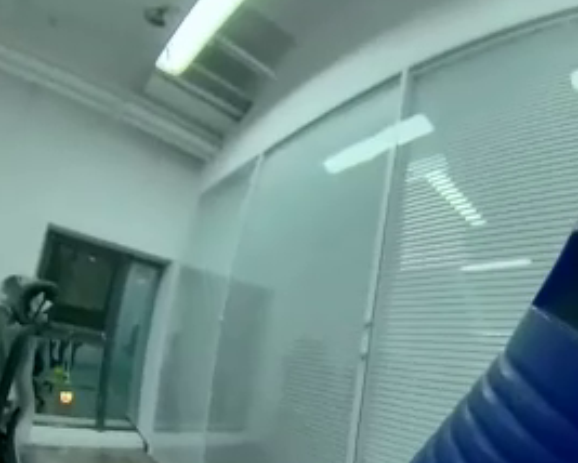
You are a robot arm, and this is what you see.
Question: What's the range from the camera to the spot at pixel (442, 405)?
Answer: Estimated at 2.4 ft.

Question: Next, the distance between the spot at pixel (460, 61) and the spot at pixel (291, 139).
Answer: The distance is about 3.8 ft.

Question: How far does the camera sit from the spot at pixel (291, 139)?
Answer: 7.2 ft.

Question: the camera and the spot at pixel (130, 148) less than 5 ft apart?
Answer: No.

Question: Measure how much further back the spot at pixel (182, 340) is relative to the spot at pixel (297, 195).
Answer: Around 2.3 ft deeper.

